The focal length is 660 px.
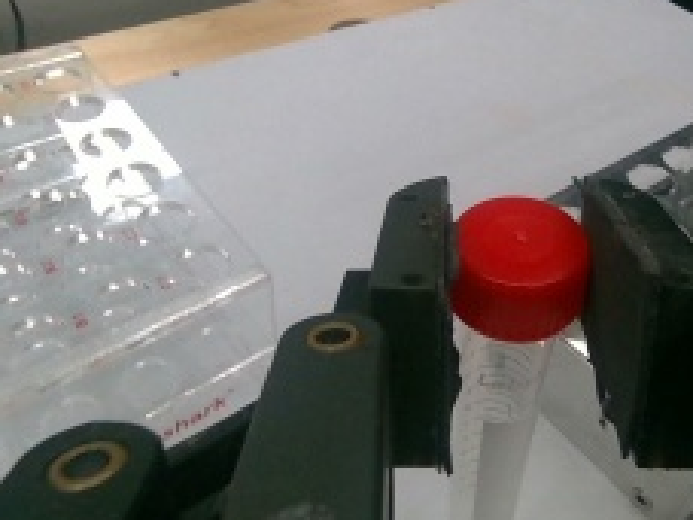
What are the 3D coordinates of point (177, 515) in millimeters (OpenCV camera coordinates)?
(-16, 24, 68)

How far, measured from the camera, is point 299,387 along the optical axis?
0.066 m

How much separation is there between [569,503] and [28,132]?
233mm

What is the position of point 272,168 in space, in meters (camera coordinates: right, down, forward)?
(-0.037, -0.048, 0.350)

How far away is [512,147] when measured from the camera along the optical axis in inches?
14.57

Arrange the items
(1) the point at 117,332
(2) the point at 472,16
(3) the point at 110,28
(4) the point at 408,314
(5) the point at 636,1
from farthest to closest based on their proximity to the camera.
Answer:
(3) the point at 110,28
(5) the point at 636,1
(2) the point at 472,16
(1) the point at 117,332
(4) the point at 408,314

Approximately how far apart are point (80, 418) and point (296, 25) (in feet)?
1.232

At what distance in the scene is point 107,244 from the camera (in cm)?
21.4

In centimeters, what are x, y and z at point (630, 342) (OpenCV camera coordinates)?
(3.4, 1.0, 7.6)

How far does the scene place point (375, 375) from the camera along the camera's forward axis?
0.067 meters

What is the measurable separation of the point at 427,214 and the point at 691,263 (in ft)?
0.117

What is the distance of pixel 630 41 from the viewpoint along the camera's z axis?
46.6cm

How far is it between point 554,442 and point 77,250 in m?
0.177

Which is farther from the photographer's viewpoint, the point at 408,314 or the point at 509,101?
the point at 509,101

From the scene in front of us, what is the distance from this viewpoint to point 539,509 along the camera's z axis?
0.744 feet

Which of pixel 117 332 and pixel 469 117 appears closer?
pixel 117 332

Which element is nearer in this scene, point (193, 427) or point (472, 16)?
point (193, 427)

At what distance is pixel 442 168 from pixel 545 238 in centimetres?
27.1

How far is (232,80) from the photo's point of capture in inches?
15.99

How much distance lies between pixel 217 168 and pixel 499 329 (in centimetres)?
28.1

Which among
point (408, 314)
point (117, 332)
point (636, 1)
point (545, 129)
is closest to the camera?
point (408, 314)

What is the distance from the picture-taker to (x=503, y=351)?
91 mm

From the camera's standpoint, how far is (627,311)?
0.251 ft
